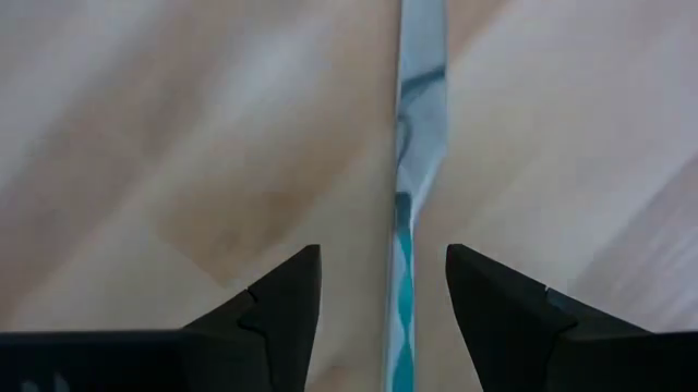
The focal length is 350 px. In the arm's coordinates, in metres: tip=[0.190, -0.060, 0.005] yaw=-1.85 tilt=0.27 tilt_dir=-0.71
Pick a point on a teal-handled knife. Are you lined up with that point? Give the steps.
Teal-handled knife: pixel (418, 186)
Going straight down, the gripper lands at: (377, 249)
Gap right in the image ≈ 0.015 m
Gap up in the image ≈ 0.022 m
Image right, in the arm's axes = (cos(yaw), sin(yaw)) = (cos(-1.85), sin(-1.85)) = (-0.276, -0.961)
Image up, in the arm's axes = (-sin(yaw), cos(yaw)) = (0.961, -0.276)
Move = gap right · image right + gap up · image up = 0.015 · (-0.276, -0.961) + 0.022 · (0.961, -0.276) = (0.017, -0.020) m
New position = tip + move = (0.190, -0.060) + (0.017, -0.020) = (0.207, -0.080) m
Distance to move = √(0.017² + (-0.020)²) = 0.026 m
Lined up (within 0.02 m)? 0.026 ≥ 0.02, so no
